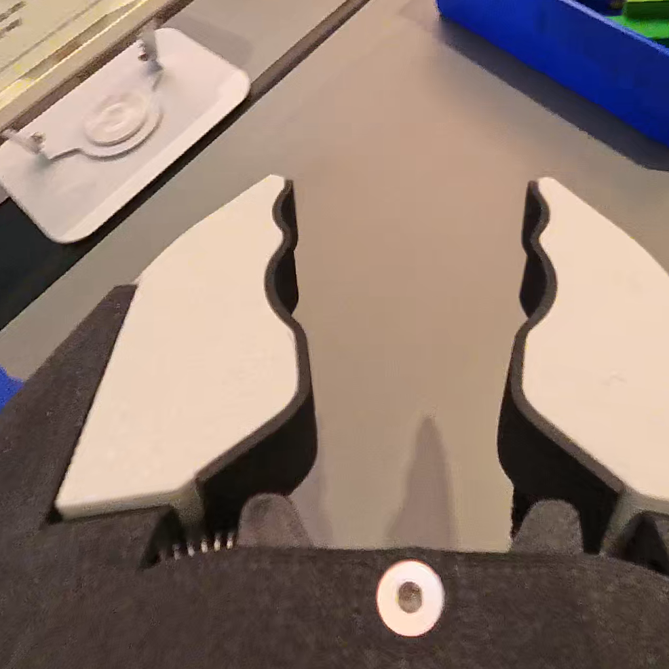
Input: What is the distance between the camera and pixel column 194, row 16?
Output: 56.6 cm
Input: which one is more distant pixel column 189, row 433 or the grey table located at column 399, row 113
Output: the grey table located at column 399, row 113
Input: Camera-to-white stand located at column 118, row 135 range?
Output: 51.6 cm
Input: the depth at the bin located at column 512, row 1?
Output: 36.9 cm
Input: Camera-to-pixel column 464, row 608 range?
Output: 5.4 cm
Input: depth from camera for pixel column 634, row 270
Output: 9.0 cm
